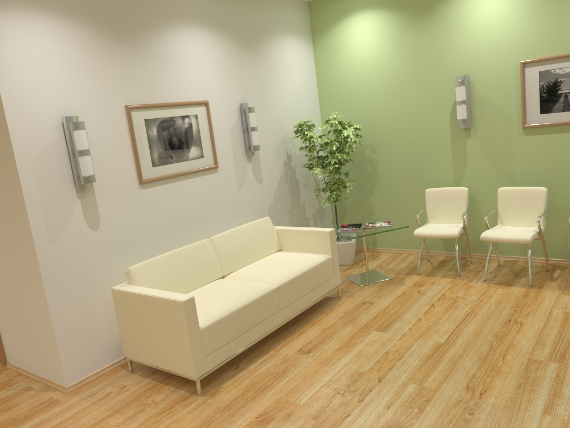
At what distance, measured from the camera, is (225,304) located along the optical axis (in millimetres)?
3926

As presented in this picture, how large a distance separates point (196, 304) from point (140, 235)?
90 cm

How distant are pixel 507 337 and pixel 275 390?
187cm

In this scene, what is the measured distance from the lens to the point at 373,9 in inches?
234

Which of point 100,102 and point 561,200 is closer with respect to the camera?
point 100,102

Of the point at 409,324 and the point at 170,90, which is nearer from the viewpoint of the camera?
the point at 409,324

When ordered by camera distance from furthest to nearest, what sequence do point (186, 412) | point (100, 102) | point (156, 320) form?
point (100, 102) → point (156, 320) → point (186, 412)

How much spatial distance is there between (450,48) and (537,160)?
156 centimetres

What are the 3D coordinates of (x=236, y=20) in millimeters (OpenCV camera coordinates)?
(-525, -2101, 5377)

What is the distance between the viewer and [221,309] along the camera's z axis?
3845 mm

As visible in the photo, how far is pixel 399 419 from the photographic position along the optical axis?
9.98 ft

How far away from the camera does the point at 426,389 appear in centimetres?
333

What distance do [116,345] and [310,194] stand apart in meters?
3.23

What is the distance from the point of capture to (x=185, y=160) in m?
4.82

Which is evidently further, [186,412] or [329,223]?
[329,223]

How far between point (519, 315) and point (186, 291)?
9.47ft

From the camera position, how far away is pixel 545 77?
5.04 metres

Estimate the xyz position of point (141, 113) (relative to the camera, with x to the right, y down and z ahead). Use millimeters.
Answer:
(-1284, -897, 4406)

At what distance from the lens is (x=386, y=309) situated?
15.5ft

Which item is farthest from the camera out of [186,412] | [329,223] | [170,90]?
[329,223]

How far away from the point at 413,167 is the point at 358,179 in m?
0.79

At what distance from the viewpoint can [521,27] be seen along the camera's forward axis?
506 centimetres

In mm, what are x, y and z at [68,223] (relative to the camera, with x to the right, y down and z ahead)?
(-1700, 72, 3881)
